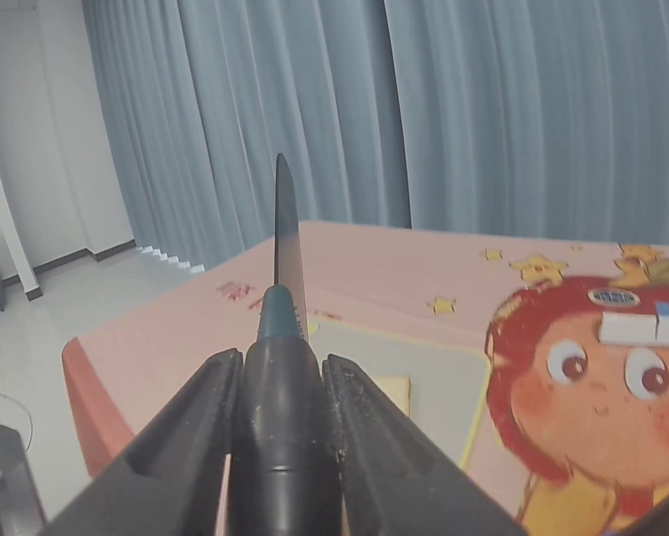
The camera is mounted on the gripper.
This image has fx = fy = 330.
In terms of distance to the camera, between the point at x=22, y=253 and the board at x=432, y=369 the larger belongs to the point at x=22, y=253.
